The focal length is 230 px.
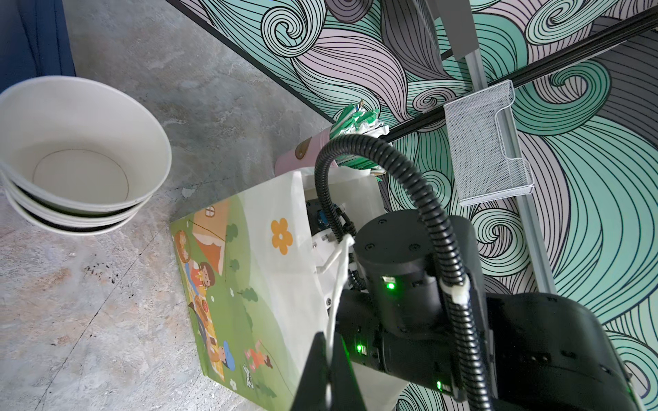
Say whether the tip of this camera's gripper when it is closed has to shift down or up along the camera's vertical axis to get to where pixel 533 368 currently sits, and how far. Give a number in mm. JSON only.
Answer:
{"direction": "down", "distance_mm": 31}

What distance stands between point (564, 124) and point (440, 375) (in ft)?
2.37

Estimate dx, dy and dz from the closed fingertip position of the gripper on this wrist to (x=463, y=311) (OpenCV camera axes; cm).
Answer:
(6.7, -0.7, 1.5)

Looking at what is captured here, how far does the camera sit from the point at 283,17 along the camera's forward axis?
480 millimetres

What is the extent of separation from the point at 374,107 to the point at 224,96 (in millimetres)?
478

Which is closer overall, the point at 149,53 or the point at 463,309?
the point at 463,309

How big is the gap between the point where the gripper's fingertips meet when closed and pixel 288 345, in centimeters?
11.1

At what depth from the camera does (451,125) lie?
64.3 cm

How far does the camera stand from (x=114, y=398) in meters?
0.26

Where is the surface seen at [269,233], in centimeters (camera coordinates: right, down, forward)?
(-4.2, 1.6, 17.9)

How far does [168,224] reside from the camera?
331 mm

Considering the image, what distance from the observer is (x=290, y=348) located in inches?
7.32

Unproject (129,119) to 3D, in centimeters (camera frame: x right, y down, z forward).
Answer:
(-15.8, -7.0, 18.7)

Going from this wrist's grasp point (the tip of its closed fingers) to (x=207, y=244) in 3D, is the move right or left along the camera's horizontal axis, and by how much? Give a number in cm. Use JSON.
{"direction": "left", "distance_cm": 12.7}

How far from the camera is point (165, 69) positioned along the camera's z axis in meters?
0.37

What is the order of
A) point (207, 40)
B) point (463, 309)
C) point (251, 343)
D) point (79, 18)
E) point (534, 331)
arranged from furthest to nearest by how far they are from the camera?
point (207, 40)
point (79, 18)
point (251, 343)
point (534, 331)
point (463, 309)

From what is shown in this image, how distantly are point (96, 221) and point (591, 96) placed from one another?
0.91m

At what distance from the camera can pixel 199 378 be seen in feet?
1.06

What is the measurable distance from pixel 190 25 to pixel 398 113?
0.61m

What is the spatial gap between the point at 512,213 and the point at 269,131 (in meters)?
0.64

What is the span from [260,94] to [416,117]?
21.12 inches

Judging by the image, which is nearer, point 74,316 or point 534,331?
point 534,331

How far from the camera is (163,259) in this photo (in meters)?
0.32

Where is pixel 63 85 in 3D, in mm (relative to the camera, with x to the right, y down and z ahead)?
(-172, -78, 152)

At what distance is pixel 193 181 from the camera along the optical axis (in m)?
0.37

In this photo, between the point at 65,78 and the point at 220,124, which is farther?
the point at 220,124

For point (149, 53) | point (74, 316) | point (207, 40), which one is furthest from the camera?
point (207, 40)
